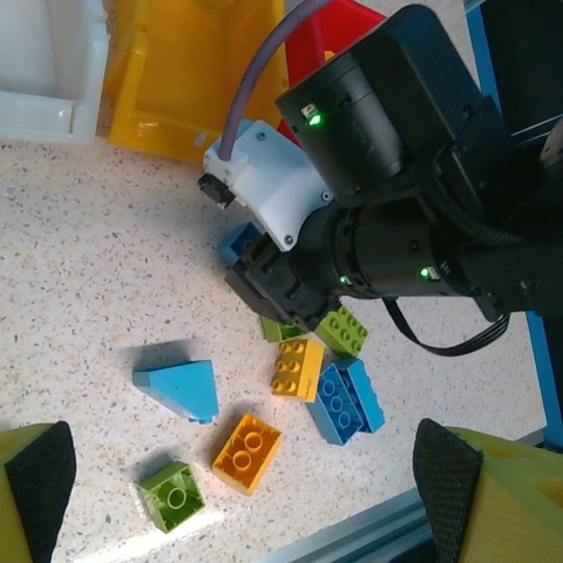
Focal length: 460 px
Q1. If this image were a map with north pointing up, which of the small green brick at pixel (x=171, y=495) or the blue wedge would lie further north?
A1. the blue wedge

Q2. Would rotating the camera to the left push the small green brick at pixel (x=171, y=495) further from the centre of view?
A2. no

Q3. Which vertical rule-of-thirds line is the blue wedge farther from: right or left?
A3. right

